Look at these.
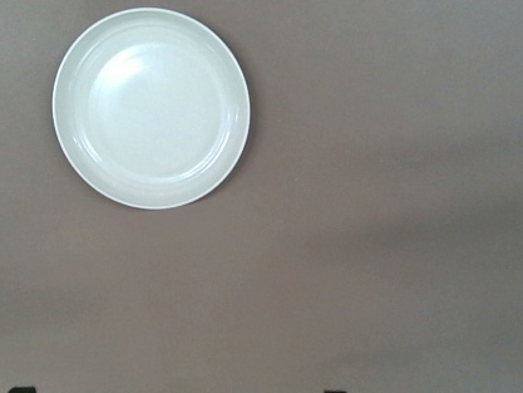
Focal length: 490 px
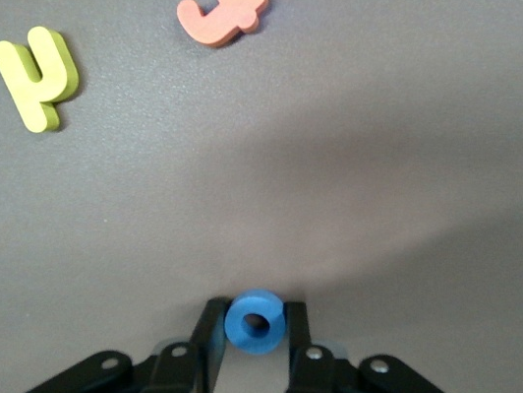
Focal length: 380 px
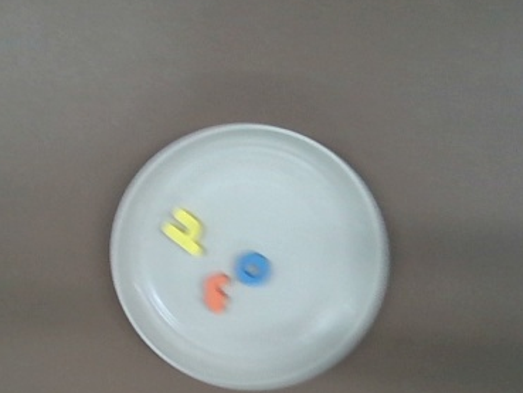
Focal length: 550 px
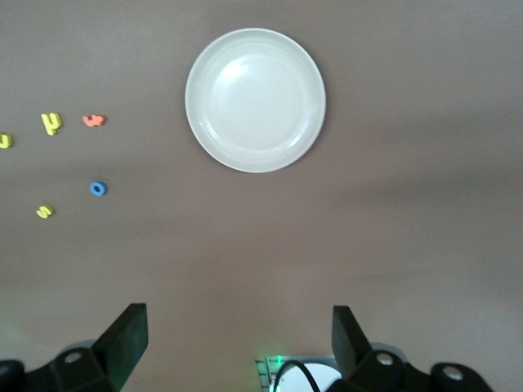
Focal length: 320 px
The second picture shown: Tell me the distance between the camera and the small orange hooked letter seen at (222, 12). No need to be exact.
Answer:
About 13cm from the camera.
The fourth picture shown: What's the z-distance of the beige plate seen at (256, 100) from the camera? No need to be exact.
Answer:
Close to 46cm.
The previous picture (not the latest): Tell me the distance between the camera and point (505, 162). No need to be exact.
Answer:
Looks like 41cm.
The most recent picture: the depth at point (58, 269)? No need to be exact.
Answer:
The camera is 62cm from point (58, 269).
